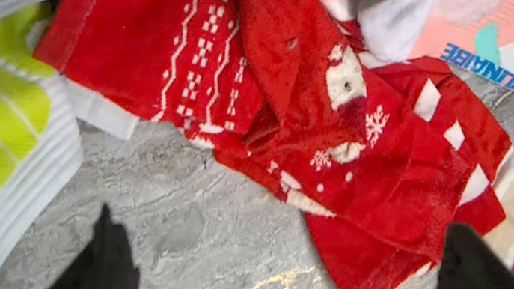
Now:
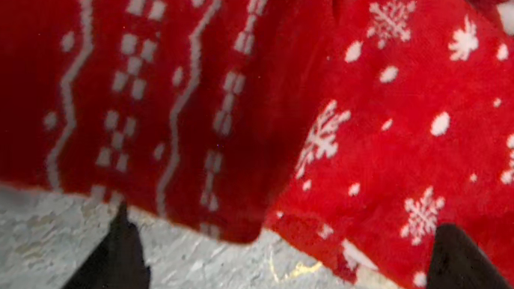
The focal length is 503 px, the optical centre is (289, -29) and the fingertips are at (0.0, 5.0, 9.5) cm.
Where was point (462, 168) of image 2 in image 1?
[341, 129]
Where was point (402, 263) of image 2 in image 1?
[311, 179]
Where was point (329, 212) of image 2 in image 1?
[275, 149]
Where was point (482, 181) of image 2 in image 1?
[352, 138]
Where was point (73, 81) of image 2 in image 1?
[177, 57]
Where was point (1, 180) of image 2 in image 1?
[135, 105]
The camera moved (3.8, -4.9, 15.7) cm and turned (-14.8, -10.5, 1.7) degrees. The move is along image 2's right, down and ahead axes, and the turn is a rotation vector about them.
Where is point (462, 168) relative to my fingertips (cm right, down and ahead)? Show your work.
Same point in image 1: (341, 129)
Lens distortion: small
Corrected for the turn = (341, 129) rotated by (14.8, 10.5, -1.7) degrees = (436, -6)
Shift in y = -6 − 168 = -174 px
Pixels from centre = -6 − (-29) = 23 px
Depth = (focal length × move down − pixels from centre × move ahead) / shift = (503 × (-4.9) − 23 × 15.7) / (-174) = (-2464.7 − 361.1) / (-174) = -2825.8 / (-174) = 16.2 cm
Right of the camera ≈ 5.6 cm
Down from the camera ≈ 6.0 cm
Offset = (right, down, depth) − fingertips = (5.6, 6.0, 16.2) − (0.0, 5.0, 9.5) = (5.6, 1.0, 6.7) cm
Between the fingers? no
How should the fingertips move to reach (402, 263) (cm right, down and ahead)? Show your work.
Same point in image 1: (311, 179)
Lens distortion: small
Corrected for the turn = (311, 179) rotated by (14.8, 10.5, -1.7) degrees = (405, 40)
Shift in y = 40 − 263 = -223 px
Pixels from centre = 40 − (-29) = 69 px
Depth = (focal length × move down − pixels from centre × move ahead) / shift = (503 × (-4.9) − 69 × 15.7) / (-223) = (-2464.7 − 1083.3) / (-223) = -3548 / (-223) = 15.9 cm
Right of the camera ≈ 3.6 cm
Down from the camera ≈ 8.7 cm
Offset = (right, down, depth) − fingertips = (3.6, 8.7, 15.9) − (0.0, 5.0, 9.5) = (3.6, 3.7, 6.4) cm
Between the fingers? no
